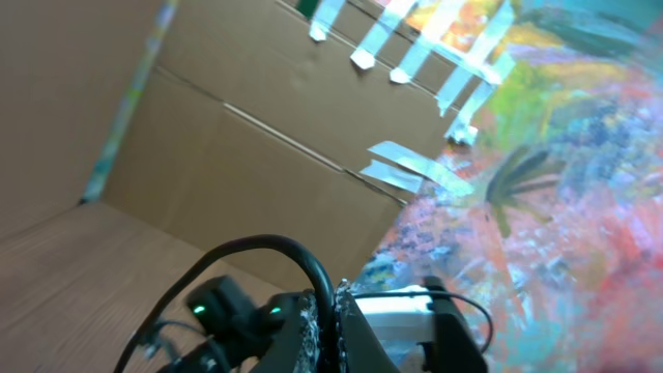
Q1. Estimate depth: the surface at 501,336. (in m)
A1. In this image, the depth of the surface at 501,336 is roughly 1.153 metres.

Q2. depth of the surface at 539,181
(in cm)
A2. From the lens, the surface at 539,181 is about 100.1 centimetres away.

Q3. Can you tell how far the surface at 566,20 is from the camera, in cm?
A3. The surface at 566,20 sits 87.9 centimetres from the camera.

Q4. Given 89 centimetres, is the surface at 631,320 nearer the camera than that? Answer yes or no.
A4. no

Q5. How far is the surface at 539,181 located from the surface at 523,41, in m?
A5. The 3D distance between the surface at 539,181 and the surface at 523,41 comes to 0.402 metres.

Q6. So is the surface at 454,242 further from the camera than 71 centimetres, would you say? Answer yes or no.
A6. yes

